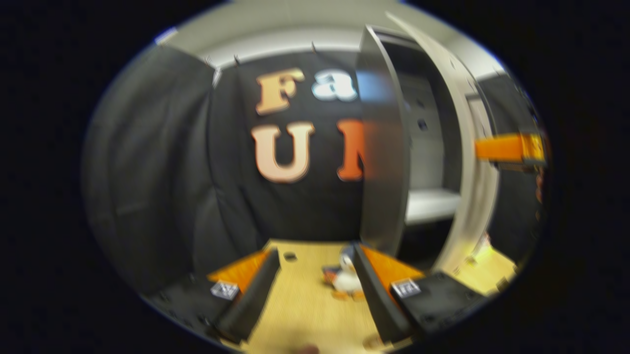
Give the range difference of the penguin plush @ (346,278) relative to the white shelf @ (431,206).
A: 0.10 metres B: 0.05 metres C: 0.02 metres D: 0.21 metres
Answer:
B
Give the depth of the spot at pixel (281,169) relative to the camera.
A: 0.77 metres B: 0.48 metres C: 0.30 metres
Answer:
A
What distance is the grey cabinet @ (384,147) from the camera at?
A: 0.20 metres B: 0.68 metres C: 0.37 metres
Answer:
C
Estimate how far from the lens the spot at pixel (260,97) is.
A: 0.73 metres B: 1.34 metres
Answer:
A
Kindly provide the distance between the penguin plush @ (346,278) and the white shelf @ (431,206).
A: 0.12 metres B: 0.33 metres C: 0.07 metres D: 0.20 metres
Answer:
B
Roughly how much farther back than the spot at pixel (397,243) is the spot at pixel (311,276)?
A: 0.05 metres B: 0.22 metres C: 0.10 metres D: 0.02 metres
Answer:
B
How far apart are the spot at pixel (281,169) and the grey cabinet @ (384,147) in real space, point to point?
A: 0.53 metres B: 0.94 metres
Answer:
A
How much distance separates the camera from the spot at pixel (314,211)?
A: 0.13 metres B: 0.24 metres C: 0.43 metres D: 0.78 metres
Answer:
D
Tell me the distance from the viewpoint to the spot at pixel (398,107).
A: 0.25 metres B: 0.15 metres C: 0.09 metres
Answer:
A
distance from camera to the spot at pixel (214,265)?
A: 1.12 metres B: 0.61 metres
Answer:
B
